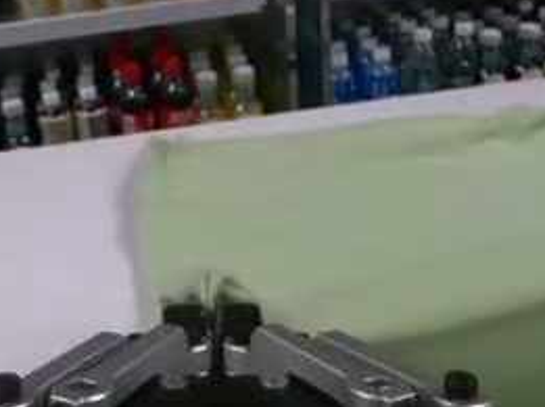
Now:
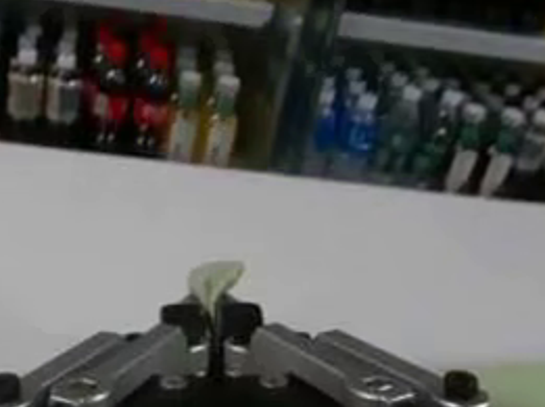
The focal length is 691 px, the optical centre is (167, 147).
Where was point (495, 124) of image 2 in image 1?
[515, 42]
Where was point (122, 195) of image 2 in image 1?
[132, 167]
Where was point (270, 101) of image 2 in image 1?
[286, 78]
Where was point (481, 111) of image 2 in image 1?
[497, 34]
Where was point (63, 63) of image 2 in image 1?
[85, 95]
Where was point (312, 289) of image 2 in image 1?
[312, 199]
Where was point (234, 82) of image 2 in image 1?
[249, 70]
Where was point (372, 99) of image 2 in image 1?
[386, 50]
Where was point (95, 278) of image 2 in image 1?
[117, 235]
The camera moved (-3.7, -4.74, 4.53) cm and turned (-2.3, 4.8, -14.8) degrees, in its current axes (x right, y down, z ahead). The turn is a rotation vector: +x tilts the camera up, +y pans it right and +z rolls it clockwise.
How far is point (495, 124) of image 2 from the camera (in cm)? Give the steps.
Match in image 1: (515, 42)
Lens distortion: small
Without the rotation = (515, 42) rotated by (2.3, -4.8, 14.8) degrees = (465, 101)
Shift in x = 465 - 495 = -30 px
Pixels from centre = 465 - 167 = 298 px
Depth = (focal length * move right - pixels from centre * move ahead) / shift = (691 * (-3.7) - 298 * 4.53) / (-30) = (-2556.7 - 1349.94) / (-30) = -3906.64 / (-30) = 130.2 cm
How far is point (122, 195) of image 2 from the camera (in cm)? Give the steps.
Match in image 1: (132, 167)
Lens distortion: small
Without the rotation = (132, 167) rotated by (2.3, -4.8, 14.8) degrees = (74, 122)
Shift in y = 122 - 195 = -73 px
Pixels from centre = 122 - 147 = -25 px
Depth = (focal length * move down - pixels from centre * move ahead) / shift = (691 * (-4.74) - (-25) * 4.53) / (-73) = (-3275.34 - (-113.25)) / (-73) = -3162.09 / (-73) = 43.3 cm
